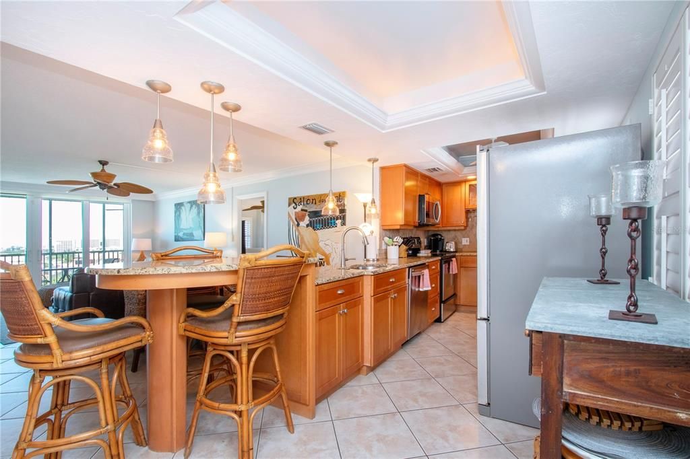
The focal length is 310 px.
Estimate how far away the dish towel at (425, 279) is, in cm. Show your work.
Opposite edges: (425, 269), (427, 291)
True size: about 26.5 cm
Size in pixels = sqrt((427 - 425)^2 + (291 - 269)^2) = 22 px
Depth = focal length * true size / size in pixels = 310 * 26.5 / 22 = 373.4 cm
